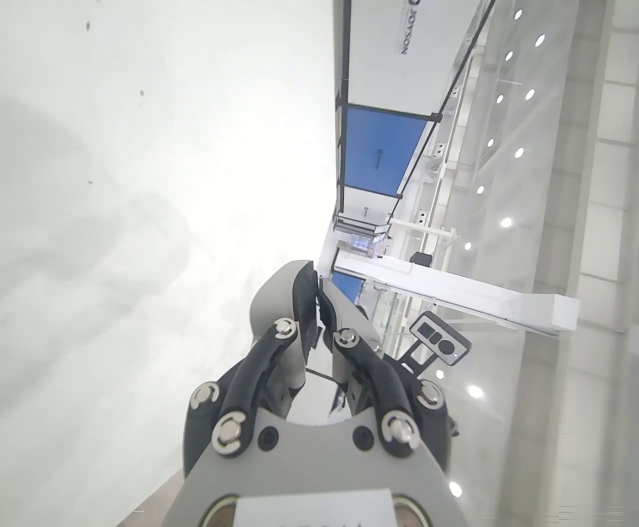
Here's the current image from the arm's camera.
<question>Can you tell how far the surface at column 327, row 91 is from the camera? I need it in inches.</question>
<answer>about 13 inches</answer>
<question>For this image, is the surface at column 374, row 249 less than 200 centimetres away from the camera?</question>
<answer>no</answer>
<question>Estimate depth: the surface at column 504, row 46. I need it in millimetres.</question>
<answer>about 4090 millimetres</answer>
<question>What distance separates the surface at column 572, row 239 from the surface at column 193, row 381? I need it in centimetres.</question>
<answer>about 440 centimetres</answer>
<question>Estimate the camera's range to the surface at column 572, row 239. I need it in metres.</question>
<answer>about 2.87 metres</answer>
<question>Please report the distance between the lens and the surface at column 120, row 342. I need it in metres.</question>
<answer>about 0.13 metres</answer>
